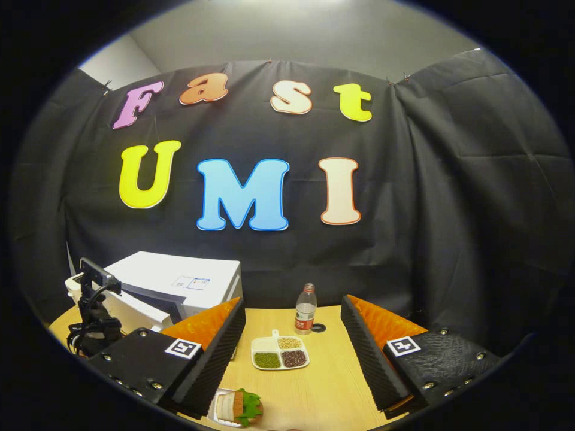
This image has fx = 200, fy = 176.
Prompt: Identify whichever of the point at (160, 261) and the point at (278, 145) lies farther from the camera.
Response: The point at (278, 145)

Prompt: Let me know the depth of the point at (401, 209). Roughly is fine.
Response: 70 centimetres

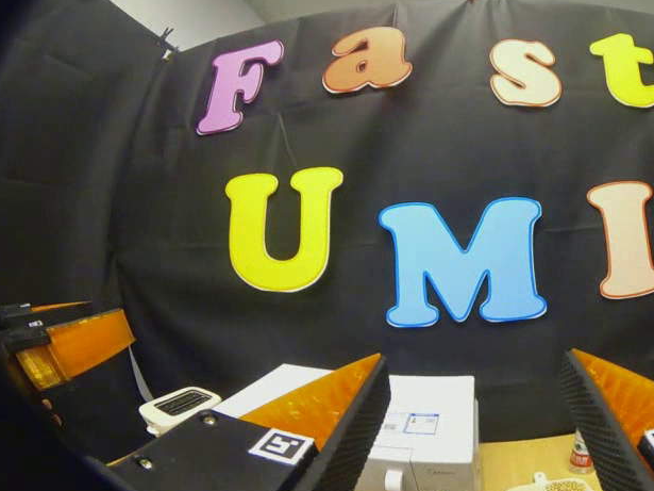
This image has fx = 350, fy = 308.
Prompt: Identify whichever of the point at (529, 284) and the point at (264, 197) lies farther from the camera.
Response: The point at (264, 197)

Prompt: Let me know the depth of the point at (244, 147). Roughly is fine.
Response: 83 centimetres

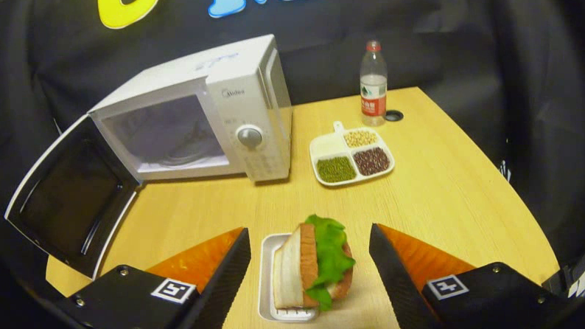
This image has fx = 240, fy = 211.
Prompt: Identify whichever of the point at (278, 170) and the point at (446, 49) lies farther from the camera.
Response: The point at (446, 49)

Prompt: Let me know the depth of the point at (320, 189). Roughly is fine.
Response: 42 centimetres

